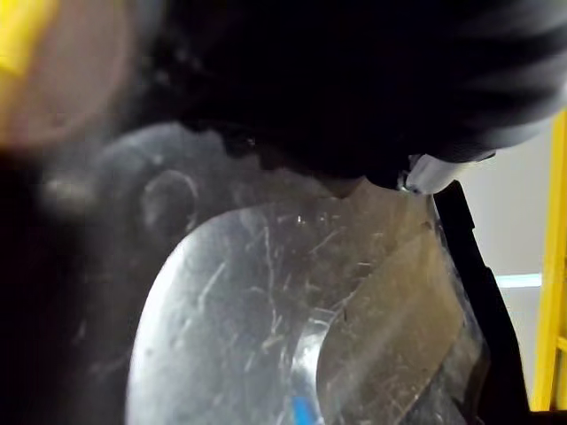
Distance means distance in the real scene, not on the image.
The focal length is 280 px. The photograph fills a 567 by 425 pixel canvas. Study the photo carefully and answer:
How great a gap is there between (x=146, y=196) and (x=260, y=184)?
0.086 feet

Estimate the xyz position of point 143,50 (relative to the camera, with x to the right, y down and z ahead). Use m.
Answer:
(-0.027, -0.034, 0.053)

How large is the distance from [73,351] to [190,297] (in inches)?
0.79

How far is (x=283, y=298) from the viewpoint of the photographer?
0.07 meters

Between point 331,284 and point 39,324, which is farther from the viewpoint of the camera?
point 331,284

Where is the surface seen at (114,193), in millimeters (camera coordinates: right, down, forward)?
(-34, -7, 54)

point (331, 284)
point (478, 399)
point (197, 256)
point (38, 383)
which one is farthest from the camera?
point (478, 399)

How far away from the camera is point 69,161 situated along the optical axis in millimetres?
50

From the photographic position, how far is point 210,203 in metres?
0.07

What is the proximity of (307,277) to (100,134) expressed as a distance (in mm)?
58

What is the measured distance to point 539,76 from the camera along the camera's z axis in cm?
4.1

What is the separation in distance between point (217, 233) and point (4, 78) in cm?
4.4

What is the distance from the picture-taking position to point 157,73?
0.182 feet

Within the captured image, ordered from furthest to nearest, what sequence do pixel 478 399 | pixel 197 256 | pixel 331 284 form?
pixel 478 399
pixel 331 284
pixel 197 256

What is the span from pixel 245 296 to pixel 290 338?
0.02m

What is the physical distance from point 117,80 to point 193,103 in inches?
0.55

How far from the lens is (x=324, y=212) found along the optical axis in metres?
0.08

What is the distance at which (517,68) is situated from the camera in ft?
0.13

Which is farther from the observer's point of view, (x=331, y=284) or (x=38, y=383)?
(x=331, y=284)

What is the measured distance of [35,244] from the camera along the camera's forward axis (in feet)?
0.15

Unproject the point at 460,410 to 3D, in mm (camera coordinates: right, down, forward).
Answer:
(80, 84, 129)

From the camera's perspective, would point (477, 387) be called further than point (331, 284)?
Yes

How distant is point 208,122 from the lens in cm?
6.4
